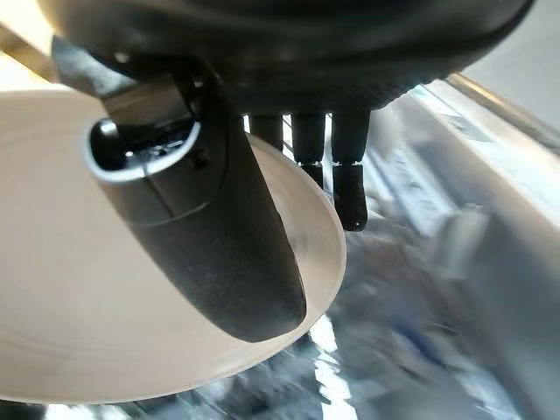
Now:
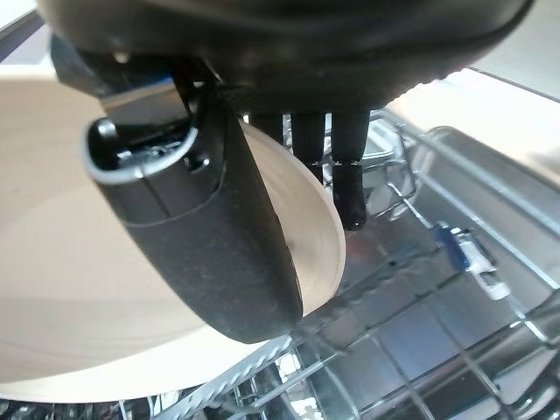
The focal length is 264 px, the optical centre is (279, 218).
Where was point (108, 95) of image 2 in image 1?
on the gripper
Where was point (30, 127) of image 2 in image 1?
[52, 280]
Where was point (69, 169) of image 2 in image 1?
[83, 290]
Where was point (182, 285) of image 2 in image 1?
on the gripper
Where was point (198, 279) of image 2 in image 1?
on the gripper
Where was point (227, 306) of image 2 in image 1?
on the gripper
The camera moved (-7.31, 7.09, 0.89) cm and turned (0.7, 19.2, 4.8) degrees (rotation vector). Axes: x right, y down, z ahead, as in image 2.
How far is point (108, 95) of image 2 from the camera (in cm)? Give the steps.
Same point in image 1: it moves with the camera, so can't triangulate
Depth by eye ~ 4.7 cm
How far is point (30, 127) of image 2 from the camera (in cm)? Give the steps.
Same point in image 1: (52, 280)
Lens distortion: small
Corrected for the turn = (52, 280) rotated by (-0.7, -19.2, -4.8) degrees = (-167, 349)
Shift in y = 349 - 127 = 222 px
Pixels from centre = 349 - 218 = 131 px
Depth = (focal length * move down - pixels from centre * move ahead) / shift = (264 * 7.09 - 131 * 0.89) / 222 = (1871.76 - 116.59) / 222 = 1755.17 / 222 = 7.9 cm
